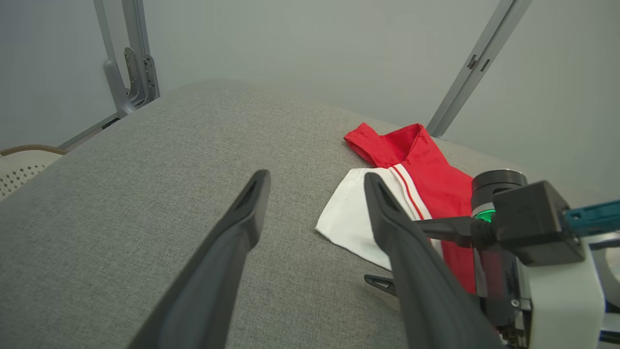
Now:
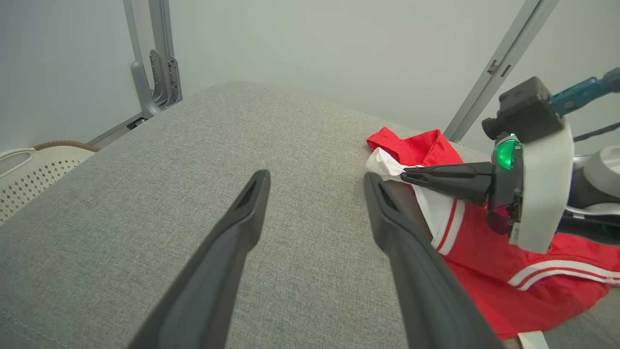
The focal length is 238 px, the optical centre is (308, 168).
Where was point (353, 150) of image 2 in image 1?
[333, 148]
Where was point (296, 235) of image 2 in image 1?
[271, 238]
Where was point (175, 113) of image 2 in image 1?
[145, 113]
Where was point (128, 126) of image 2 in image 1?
[103, 127]
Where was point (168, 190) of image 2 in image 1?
[136, 196]
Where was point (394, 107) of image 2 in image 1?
[377, 103]
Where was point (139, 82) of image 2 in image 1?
[113, 81]
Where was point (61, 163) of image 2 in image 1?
[30, 168]
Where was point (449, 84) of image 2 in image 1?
[430, 79]
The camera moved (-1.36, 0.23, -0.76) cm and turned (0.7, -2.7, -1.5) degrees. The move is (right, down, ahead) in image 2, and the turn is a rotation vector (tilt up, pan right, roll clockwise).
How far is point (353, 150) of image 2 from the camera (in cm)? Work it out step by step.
Same point in image 1: (333, 148)
Lens distortion: small
Corrected for the turn = (333, 148) rotated by (-0.7, 2.7, 1.5) degrees = (345, 152)
Parallax in x = 345 - 353 = -8 px, too small to triangulate
Depth ≈ 34.9 cm
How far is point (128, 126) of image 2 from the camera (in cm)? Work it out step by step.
Same point in image 1: (103, 127)
Lens distortion: too large to triangulate
Depth ≈ 71.7 cm
